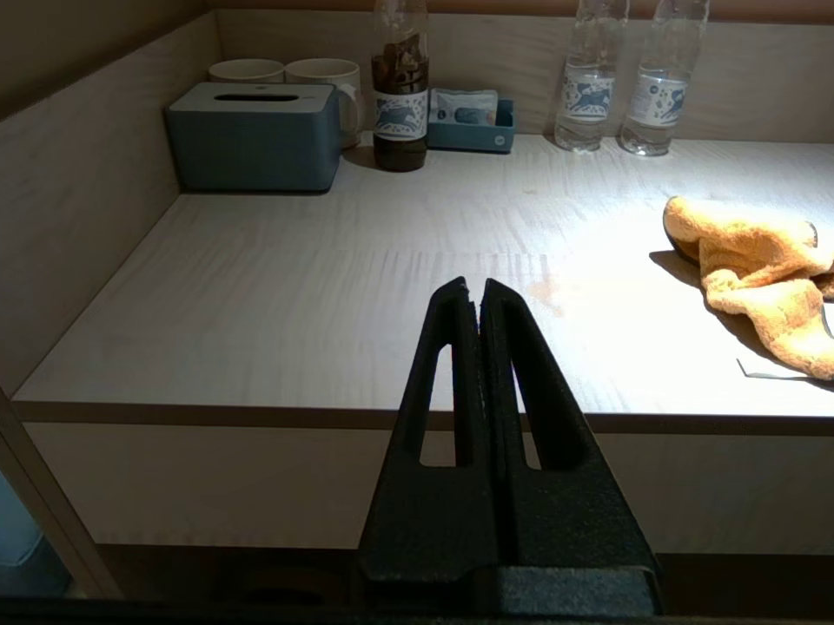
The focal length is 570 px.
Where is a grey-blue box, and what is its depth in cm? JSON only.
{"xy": [254, 133], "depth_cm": 57.0}
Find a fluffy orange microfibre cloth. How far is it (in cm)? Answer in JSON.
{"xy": [771, 276], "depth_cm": 44.5}
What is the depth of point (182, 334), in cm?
42.8
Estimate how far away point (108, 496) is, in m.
0.42
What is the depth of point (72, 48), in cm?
44.6
